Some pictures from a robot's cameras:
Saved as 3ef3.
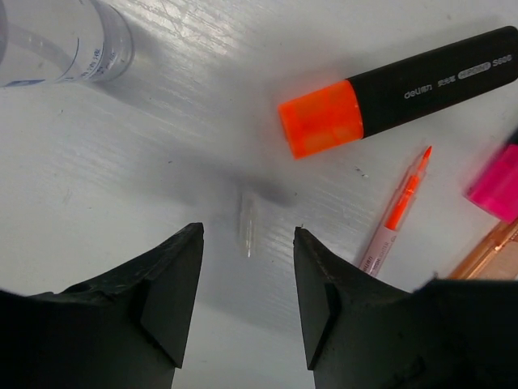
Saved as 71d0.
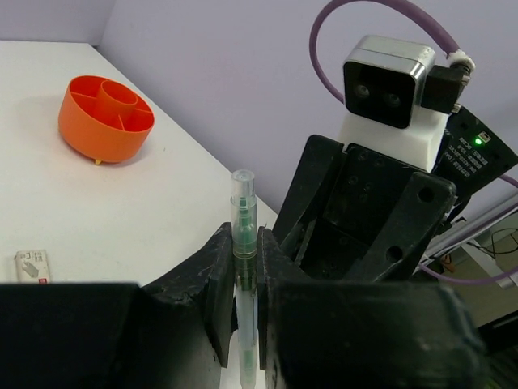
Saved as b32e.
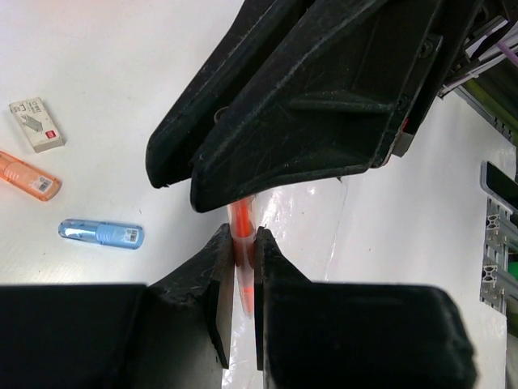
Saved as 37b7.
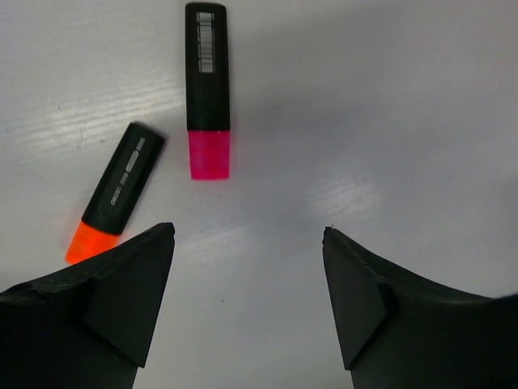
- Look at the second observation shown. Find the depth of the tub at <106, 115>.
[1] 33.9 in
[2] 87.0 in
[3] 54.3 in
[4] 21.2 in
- 4
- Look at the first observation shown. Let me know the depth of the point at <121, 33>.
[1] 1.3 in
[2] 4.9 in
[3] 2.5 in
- 2
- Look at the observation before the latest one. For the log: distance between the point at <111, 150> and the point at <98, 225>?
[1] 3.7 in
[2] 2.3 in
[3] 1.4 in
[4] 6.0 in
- 1
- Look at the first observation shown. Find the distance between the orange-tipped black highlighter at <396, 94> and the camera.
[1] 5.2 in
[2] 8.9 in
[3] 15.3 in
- 1
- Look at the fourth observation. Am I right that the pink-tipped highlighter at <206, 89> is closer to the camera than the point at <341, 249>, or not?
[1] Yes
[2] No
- 2
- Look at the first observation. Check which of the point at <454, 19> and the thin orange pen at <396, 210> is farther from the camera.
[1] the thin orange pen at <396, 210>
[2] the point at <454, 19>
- 1
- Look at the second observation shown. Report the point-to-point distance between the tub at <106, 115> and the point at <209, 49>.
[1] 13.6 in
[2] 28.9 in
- 1
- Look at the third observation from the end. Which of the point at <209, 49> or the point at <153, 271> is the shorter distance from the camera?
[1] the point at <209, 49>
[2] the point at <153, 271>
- 2
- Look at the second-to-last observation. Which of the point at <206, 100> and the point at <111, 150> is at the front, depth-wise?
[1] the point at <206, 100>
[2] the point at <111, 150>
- 1
